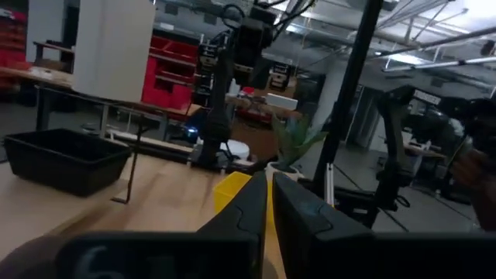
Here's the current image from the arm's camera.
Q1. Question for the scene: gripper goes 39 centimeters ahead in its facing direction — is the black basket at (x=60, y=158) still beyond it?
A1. No.

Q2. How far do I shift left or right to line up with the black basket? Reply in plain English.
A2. That's 29.3 centimeters to the left.

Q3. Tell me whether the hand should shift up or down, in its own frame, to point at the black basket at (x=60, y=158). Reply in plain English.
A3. You'd move down.

